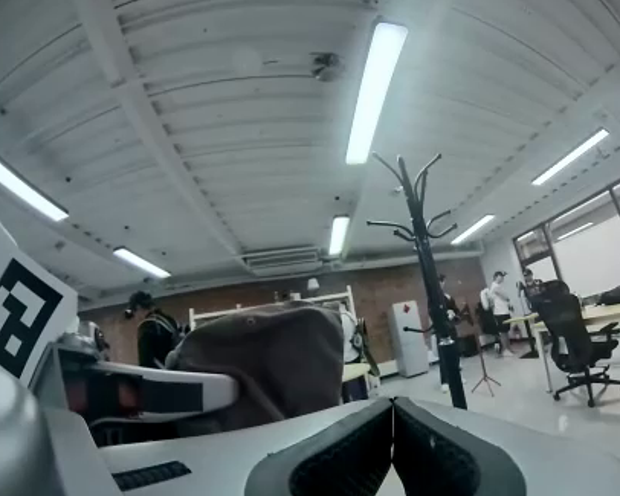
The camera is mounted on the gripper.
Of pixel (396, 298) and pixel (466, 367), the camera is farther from pixel (396, 298).
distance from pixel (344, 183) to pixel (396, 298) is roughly 2.8 m
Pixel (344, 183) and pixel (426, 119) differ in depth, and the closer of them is pixel (426, 119).
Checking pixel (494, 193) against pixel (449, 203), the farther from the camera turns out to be pixel (449, 203).
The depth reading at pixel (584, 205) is 2.1 m.
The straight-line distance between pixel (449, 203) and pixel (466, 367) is 2.9 m.
